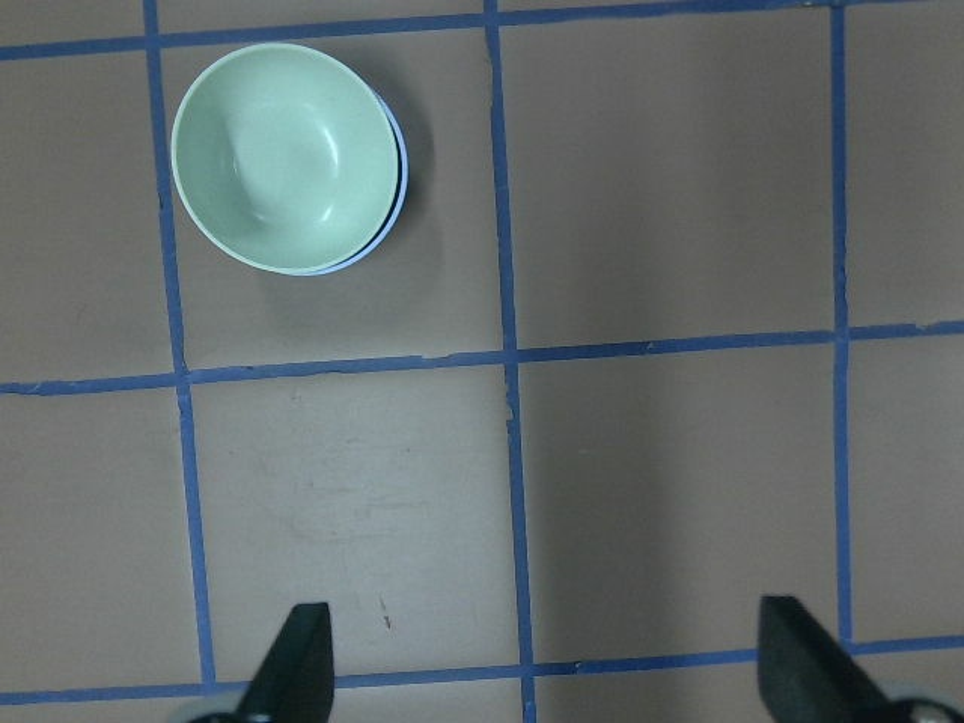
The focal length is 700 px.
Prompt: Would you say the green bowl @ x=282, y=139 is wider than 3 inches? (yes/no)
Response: yes

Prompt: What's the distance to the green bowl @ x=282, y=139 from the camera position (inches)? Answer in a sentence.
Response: Measured from the camera, the green bowl @ x=282, y=139 is 19.0 inches away.

